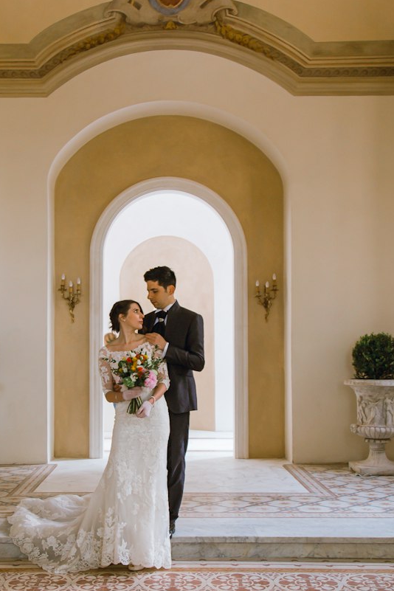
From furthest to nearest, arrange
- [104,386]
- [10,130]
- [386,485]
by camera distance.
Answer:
[10,130] > [386,485] > [104,386]

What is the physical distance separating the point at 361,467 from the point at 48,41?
6.09 metres

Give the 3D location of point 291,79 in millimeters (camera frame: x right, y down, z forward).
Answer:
(1114, -2577, 9221)

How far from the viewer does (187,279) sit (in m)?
14.9

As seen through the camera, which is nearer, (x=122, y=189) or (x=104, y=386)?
(x=104, y=386)

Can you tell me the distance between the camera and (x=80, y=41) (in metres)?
8.91

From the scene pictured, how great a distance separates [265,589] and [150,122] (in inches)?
256

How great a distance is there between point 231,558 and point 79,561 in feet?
3.79

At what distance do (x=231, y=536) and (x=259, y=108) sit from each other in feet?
18.1

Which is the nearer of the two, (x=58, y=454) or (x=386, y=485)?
(x=386, y=485)

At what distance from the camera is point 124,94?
922 cm

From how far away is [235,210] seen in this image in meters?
9.70

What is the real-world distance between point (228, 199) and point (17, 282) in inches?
114

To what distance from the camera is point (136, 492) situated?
5.12 m

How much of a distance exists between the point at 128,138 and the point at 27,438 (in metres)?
4.00

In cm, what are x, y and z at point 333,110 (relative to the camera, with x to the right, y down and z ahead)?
(164, -222, 929)

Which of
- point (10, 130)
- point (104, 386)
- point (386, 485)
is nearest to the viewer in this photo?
point (104, 386)

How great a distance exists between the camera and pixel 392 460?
9.03m

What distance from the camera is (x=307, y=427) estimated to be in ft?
29.4

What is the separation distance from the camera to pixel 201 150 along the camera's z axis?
9756 millimetres

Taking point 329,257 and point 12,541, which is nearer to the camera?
point 12,541

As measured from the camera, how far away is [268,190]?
384 inches

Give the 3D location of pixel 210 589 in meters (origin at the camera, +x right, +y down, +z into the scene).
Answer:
(0.09, 1.93, 4.82)
